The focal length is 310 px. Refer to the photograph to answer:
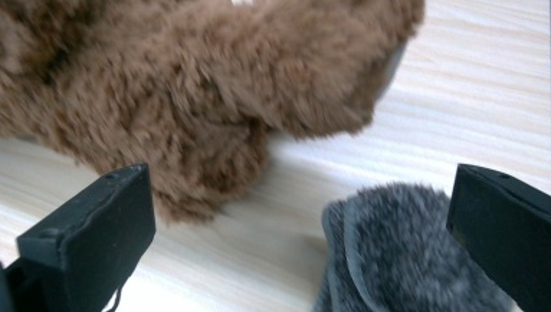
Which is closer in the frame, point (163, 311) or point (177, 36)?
point (177, 36)

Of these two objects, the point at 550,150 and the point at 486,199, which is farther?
the point at 550,150

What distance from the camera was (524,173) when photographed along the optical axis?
0.209 m

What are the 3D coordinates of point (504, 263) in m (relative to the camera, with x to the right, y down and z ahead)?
(0.054, 0.026, 0.074)

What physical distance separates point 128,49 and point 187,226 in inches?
4.68

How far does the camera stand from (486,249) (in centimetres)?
8.0

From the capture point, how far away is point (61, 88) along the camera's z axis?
16.1 centimetres

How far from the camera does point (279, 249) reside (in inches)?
7.96

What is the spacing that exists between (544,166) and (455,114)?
2.54 inches

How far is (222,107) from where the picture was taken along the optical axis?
0.147 metres

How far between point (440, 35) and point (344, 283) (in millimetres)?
229

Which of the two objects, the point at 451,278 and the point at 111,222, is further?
the point at 451,278

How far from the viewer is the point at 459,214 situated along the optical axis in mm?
89

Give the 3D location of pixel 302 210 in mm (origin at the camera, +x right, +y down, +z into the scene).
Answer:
(18, 37, 212)

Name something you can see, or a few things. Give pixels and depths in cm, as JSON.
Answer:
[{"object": "grey cloth", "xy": [406, 262], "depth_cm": 13.8}]

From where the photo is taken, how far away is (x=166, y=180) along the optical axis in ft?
0.555

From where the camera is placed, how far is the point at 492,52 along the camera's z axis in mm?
255

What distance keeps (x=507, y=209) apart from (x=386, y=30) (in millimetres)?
67
